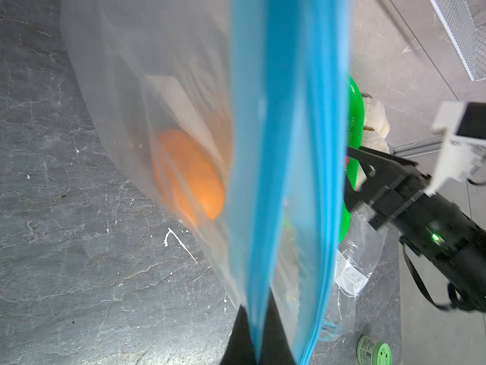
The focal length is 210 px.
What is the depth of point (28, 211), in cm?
24.0
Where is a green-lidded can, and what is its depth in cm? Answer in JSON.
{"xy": [374, 357], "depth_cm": 49.8}
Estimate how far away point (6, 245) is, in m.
0.228
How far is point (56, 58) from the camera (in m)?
0.272
